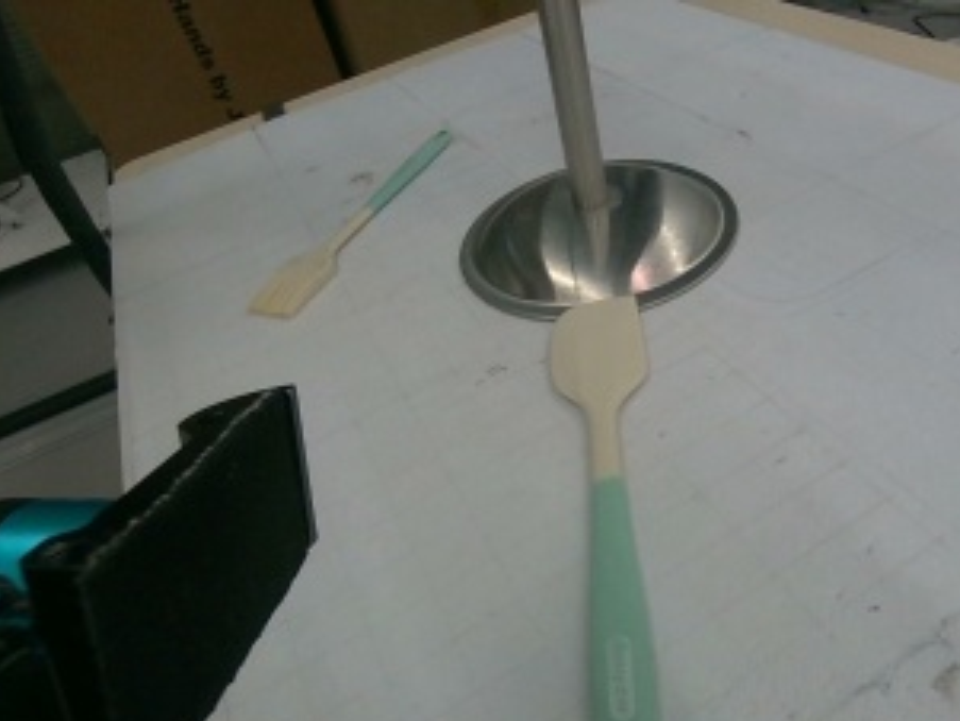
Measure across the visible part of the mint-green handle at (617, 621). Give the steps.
Real size: about 1.7 cm
Endpoints: (592, 624), (650, 619)
Size in pixels = sqrt((650 - 592)^2 + (624 - 619)^2) = 58 px
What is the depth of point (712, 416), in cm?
26.2
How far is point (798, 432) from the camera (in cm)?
24.9
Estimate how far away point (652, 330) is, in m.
0.304
